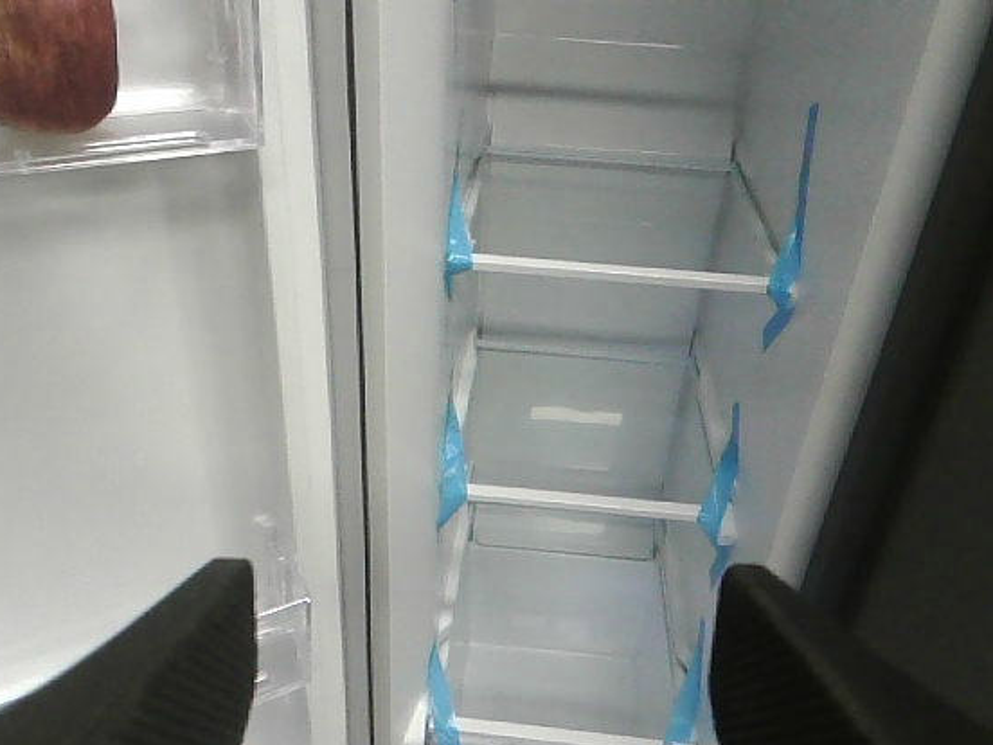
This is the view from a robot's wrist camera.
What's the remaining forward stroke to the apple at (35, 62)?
27.5cm
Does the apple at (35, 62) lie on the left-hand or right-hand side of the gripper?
Left
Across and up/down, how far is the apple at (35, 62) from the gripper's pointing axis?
Left 17.6cm / up 7.0cm
